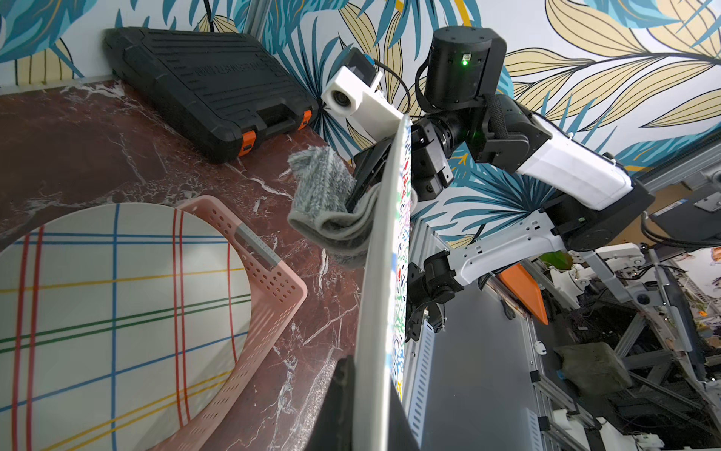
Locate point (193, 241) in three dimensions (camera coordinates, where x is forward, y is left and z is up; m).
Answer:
(0.349, 0.231, -0.020)

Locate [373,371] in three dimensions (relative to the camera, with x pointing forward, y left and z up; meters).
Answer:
(0.069, -0.003, -0.037)

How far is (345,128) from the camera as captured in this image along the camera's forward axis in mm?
806

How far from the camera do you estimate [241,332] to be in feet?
1.231

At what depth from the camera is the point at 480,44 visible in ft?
0.774

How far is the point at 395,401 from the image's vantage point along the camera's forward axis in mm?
69

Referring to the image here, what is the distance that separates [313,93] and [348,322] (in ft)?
2.097

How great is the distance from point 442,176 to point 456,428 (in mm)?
527

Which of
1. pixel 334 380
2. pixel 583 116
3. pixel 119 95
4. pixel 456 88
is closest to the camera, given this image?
pixel 334 380

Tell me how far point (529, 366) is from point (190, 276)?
37.31 inches

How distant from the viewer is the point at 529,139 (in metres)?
0.293

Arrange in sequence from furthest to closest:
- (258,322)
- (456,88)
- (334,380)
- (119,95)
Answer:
(119,95)
(258,322)
(456,88)
(334,380)

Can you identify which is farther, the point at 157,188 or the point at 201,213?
the point at 157,188

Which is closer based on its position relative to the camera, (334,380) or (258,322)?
(334,380)

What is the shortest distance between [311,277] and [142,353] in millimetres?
273

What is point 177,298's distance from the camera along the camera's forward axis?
1.059 ft

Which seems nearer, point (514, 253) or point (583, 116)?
point (514, 253)

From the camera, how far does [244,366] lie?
335 mm

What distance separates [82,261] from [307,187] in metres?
0.260

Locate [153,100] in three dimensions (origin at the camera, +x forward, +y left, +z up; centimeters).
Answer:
(47.5, 39.1, 22.1)

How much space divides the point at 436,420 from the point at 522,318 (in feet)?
2.013

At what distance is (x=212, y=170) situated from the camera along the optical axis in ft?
1.653

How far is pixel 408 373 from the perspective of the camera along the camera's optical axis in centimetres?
52.2
